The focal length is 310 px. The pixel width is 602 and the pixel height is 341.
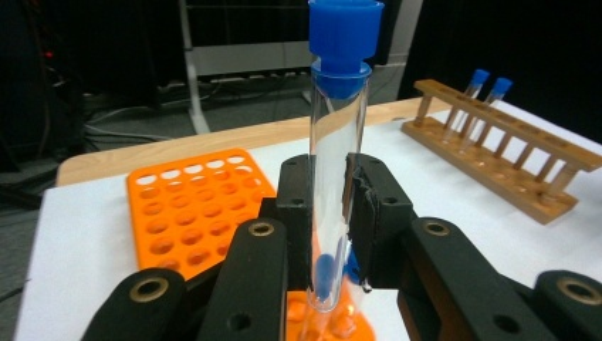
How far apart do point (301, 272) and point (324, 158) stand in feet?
0.106

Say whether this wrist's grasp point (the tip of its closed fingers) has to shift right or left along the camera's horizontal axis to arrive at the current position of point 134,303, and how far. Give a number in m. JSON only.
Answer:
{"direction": "left", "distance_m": 0.039}

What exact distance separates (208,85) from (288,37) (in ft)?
2.124

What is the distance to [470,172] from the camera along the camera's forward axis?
0.422m

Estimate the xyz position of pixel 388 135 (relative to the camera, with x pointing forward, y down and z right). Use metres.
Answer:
(0.498, -0.057, 0.141)

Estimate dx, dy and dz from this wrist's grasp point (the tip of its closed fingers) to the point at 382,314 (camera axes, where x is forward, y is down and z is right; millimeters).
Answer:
(141, 112, 58)

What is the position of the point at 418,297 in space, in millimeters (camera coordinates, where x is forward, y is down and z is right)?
(72, 30, 28)

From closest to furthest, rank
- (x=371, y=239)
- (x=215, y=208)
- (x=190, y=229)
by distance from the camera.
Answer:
(x=371, y=239)
(x=190, y=229)
(x=215, y=208)

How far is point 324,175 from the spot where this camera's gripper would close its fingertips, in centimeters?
3.6

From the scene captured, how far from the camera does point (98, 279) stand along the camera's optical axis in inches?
10.30

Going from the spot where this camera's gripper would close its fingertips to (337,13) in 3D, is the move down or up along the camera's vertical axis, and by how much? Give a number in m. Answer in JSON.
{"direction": "up", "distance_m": 0.036}

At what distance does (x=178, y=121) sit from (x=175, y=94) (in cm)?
36.9

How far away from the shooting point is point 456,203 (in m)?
0.376

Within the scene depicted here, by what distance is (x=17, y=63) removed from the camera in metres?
1.037

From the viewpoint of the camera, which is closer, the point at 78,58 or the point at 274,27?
the point at 78,58

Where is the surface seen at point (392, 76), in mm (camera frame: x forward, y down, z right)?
(2601, -804, 772)

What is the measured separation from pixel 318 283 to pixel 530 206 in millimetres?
378

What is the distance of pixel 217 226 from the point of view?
0.844ft

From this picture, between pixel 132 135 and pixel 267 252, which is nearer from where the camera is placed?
pixel 267 252

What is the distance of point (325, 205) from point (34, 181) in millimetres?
1521

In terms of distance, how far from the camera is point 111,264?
0.897 feet

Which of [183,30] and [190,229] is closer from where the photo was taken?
[190,229]

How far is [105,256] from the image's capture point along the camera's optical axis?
0.280 metres

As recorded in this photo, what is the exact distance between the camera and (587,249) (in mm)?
332

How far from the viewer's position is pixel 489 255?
31.4cm

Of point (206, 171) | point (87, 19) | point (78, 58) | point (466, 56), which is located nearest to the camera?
point (206, 171)

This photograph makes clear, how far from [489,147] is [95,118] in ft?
6.250
